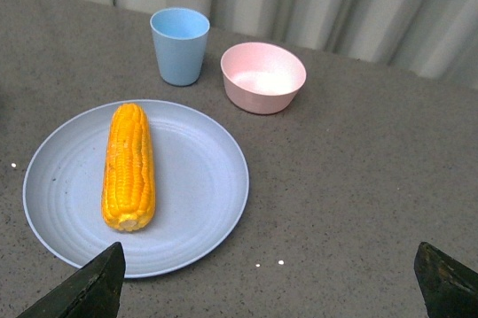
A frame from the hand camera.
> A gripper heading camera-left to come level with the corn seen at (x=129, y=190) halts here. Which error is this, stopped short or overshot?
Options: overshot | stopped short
stopped short
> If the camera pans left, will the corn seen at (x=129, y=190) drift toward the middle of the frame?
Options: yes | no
yes
